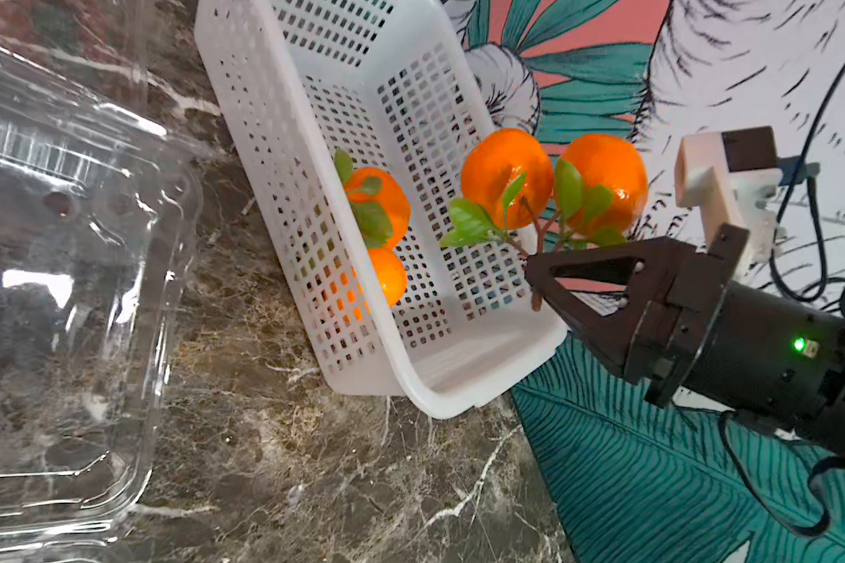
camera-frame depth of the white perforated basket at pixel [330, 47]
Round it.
45 centimeters.
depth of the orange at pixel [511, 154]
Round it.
28 centimeters.
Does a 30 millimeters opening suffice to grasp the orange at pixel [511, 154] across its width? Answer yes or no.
No.
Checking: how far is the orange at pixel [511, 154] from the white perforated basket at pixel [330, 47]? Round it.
27 centimeters.
